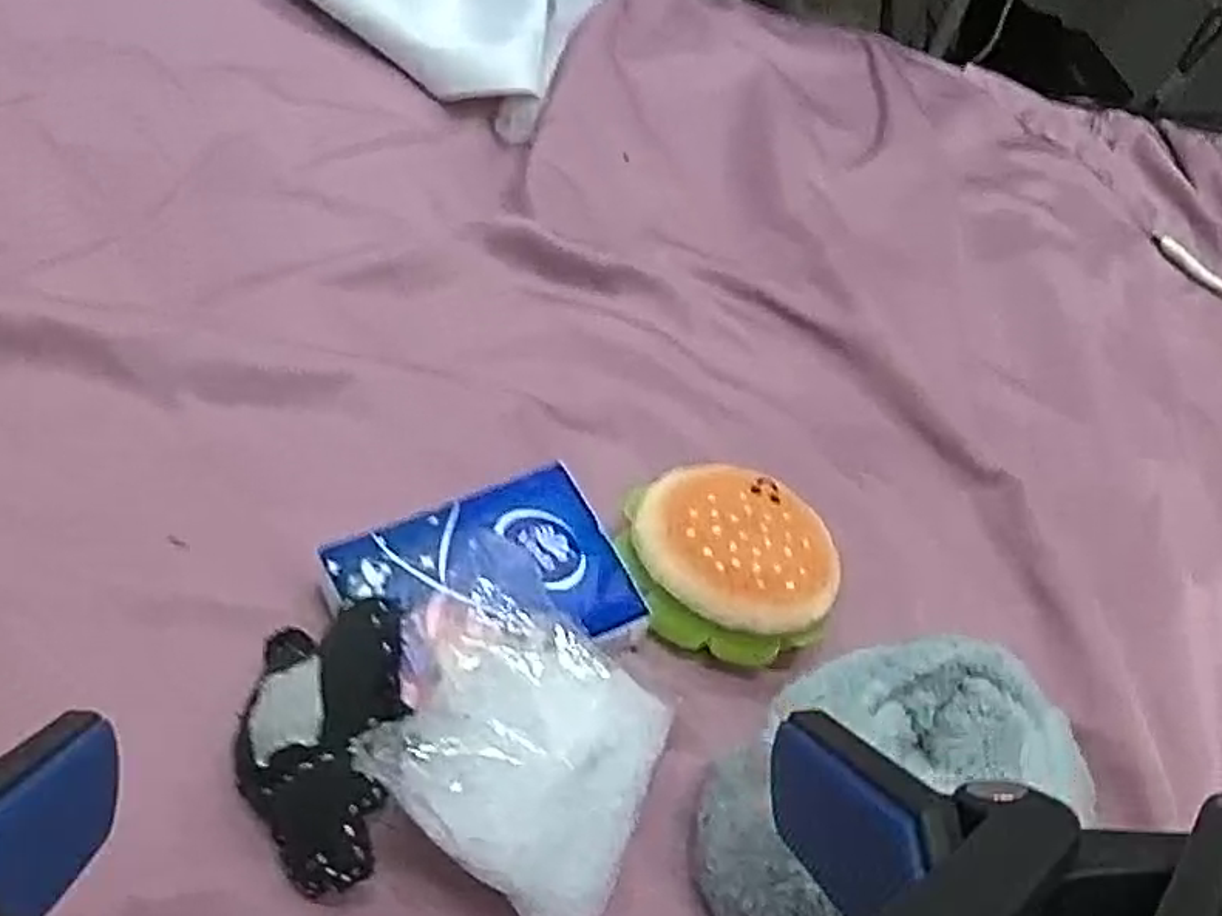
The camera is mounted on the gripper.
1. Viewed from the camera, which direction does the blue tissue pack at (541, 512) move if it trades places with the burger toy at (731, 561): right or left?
right
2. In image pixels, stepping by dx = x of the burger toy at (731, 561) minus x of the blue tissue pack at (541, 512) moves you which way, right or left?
right
